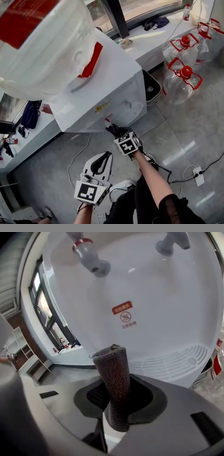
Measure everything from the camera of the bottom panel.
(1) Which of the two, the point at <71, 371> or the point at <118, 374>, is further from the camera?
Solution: The point at <71, 371>.
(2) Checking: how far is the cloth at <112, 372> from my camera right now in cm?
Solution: ~6.7 cm.
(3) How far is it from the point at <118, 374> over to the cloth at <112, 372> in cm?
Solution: ~0.7 cm.
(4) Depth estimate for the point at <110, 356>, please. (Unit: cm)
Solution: ~6.6 cm.
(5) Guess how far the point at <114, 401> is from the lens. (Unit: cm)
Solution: ~7.5 cm.
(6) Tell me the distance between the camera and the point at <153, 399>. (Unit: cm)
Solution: ~4.2 cm.
